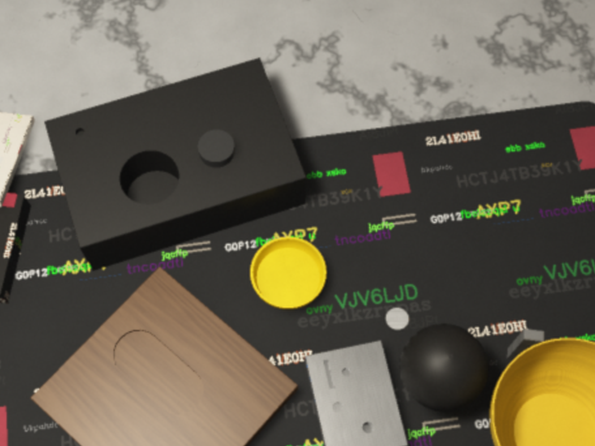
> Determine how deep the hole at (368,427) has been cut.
Approximately 1 cm.
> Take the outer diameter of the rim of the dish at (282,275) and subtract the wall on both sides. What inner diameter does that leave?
Approximately 6 cm.
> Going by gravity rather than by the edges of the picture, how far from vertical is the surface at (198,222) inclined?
Approximately 0 degrees.
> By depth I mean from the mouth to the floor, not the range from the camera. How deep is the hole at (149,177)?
Approximately 4 cm.
